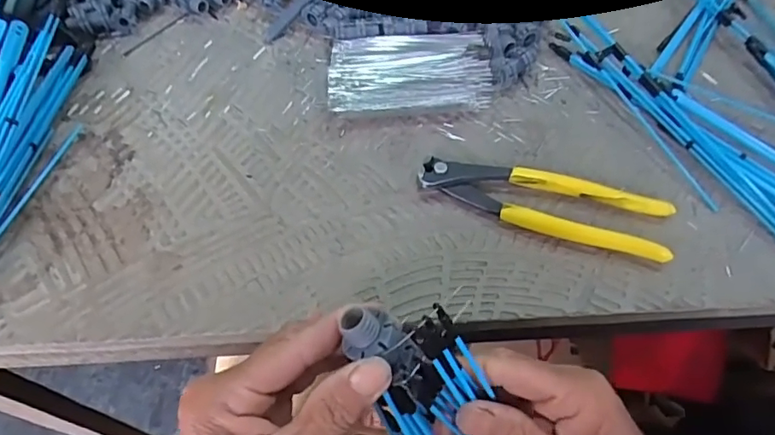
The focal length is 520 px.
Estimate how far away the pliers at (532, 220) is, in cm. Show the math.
Opposite edges: (420, 186), (669, 249)
Physical span across the view ≈ 17.3 cm
Span in pixels = sqrt((669 - 420)^2 + (249 - 186)^2) = 257 px
Depth = focal length * physical span / span in pixels = 520 * 17.3 / 257 = 35.0 cm
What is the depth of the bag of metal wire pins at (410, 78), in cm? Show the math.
Opposite edges: (327, 78), (491, 70)
Physical span across the view ≈ 13.6 cm
Span in pixels = sqrt((491 - 327)^2 + (78 - 70)^2) = 164 px
Depth = focal length * physical span / span in pixels = 520 * 13.6 / 164 = 43.1 cm
